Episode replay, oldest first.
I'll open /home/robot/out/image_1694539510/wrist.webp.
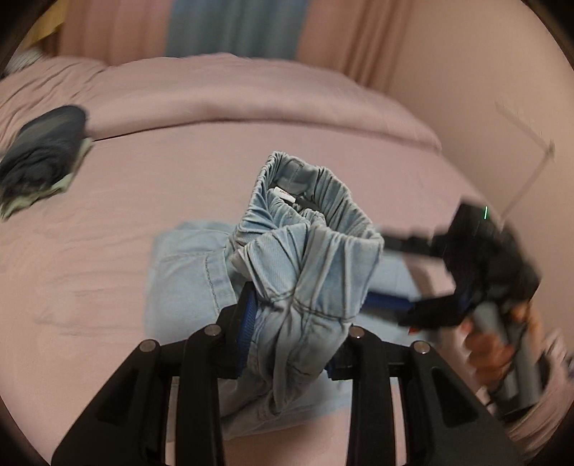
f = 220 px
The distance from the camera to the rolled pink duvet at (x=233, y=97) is 16.8 inches.
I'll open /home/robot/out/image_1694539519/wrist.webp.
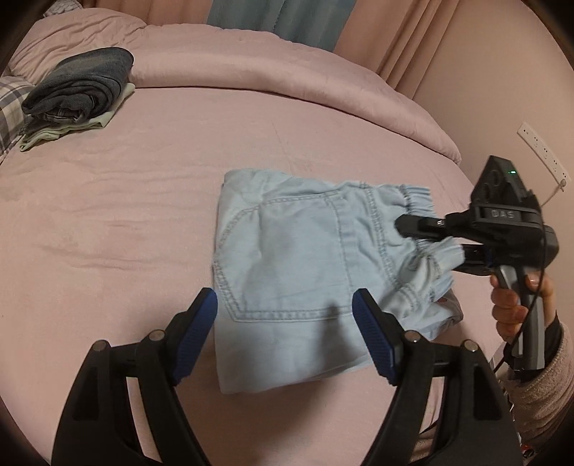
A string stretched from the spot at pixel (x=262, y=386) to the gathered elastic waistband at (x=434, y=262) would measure 6.3 inches.
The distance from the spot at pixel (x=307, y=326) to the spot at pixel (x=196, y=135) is 11.1 inches.
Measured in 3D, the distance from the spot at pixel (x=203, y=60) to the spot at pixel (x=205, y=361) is 20.8 inches.
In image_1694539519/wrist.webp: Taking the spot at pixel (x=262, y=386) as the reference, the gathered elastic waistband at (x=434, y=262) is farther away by 1.2 inches.
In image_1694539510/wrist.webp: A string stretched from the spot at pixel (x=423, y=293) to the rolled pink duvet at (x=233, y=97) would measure 20.9 inches.
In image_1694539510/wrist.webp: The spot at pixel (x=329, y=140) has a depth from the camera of 19.3 inches.
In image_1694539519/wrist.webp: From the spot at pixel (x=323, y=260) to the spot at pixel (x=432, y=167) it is 22.5 inches.
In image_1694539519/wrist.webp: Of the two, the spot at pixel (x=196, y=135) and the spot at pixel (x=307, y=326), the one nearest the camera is the spot at pixel (x=307, y=326).
